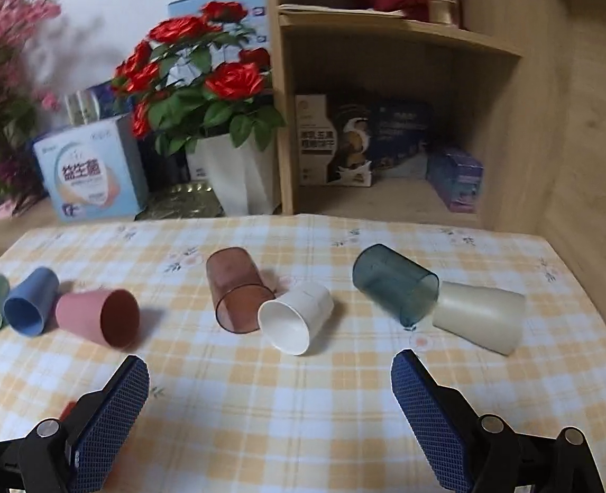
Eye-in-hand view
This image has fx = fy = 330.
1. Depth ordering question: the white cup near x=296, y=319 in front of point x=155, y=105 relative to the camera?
Yes.
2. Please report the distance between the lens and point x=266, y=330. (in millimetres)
348mm.
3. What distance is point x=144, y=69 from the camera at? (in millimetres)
400mm.
